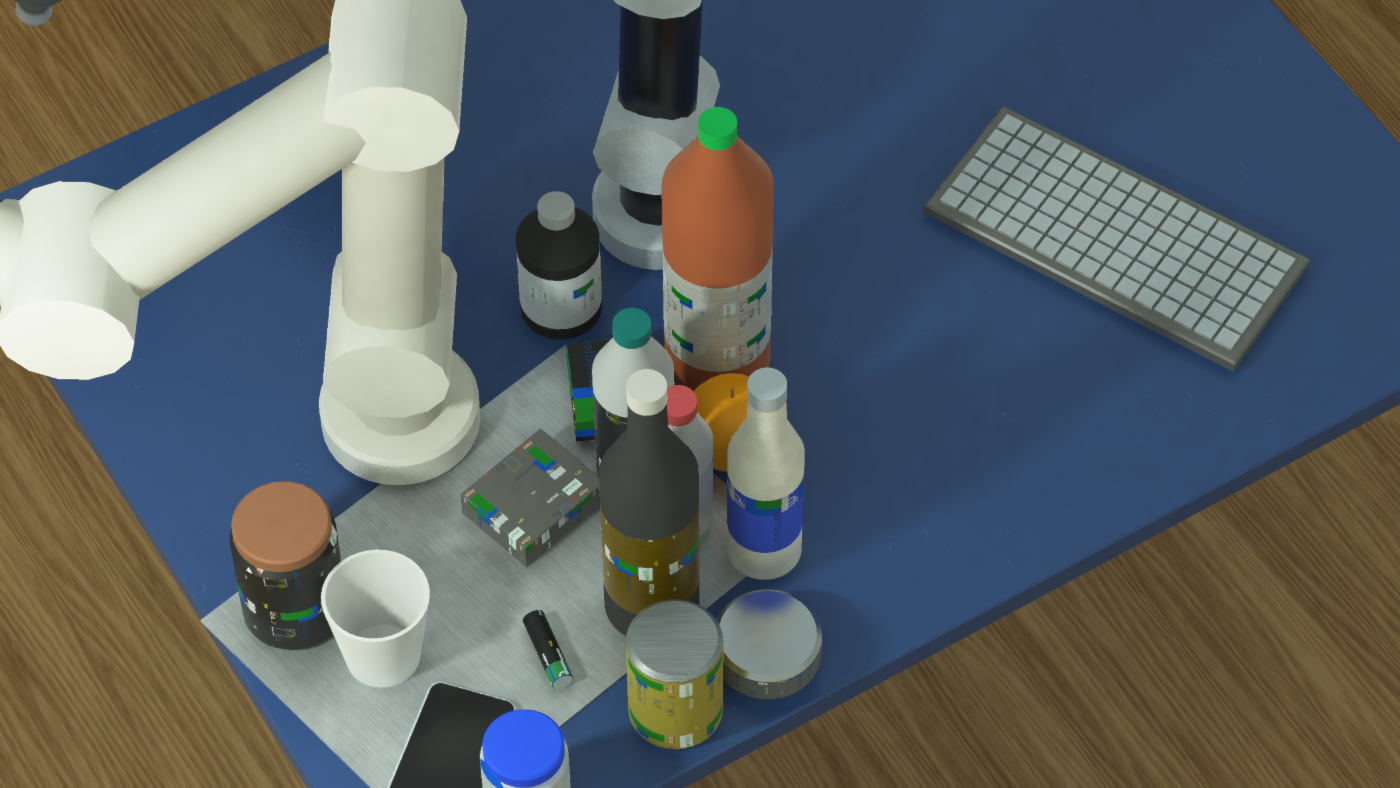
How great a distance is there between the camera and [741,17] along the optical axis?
3570mm

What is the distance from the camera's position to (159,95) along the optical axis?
4529 mm

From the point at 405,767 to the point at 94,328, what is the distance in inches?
17.73

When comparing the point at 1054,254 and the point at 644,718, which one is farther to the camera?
the point at 1054,254

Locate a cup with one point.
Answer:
[377,614]

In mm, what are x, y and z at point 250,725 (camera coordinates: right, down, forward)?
(-452, 333, 4066)

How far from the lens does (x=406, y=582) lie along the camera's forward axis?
3.16m

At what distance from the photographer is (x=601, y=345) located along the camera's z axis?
131.08 inches

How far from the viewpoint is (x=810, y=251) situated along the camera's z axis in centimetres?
342.3

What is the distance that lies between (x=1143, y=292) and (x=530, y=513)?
55.5 cm

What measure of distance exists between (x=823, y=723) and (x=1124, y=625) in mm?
330

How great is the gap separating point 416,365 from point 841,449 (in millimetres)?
374

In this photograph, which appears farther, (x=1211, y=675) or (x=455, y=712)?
(x=1211, y=675)

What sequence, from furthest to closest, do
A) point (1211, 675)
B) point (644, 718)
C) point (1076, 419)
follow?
point (1211, 675) > point (1076, 419) > point (644, 718)

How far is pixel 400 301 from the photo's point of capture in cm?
312.1

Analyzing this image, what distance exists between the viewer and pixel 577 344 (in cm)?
333.0

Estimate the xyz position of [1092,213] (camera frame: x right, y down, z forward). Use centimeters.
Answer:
(33.2, -15.3, 342.4)

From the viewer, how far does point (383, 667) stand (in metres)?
3.14
